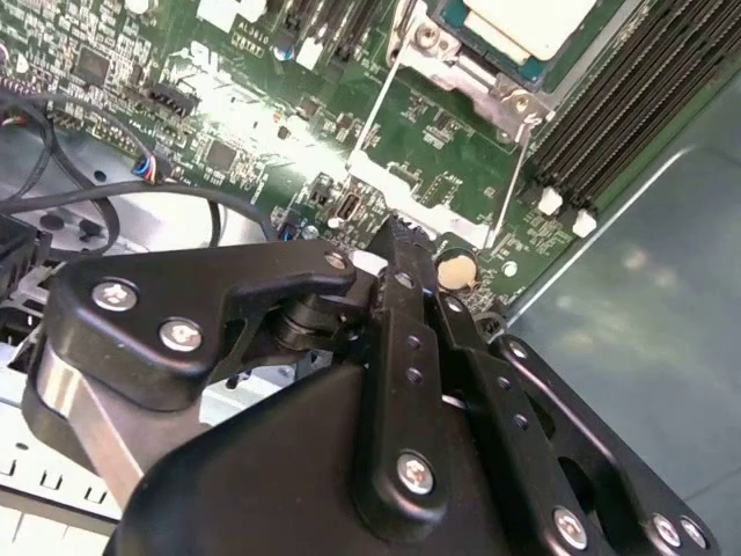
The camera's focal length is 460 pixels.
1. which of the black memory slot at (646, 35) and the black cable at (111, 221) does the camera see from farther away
the black cable
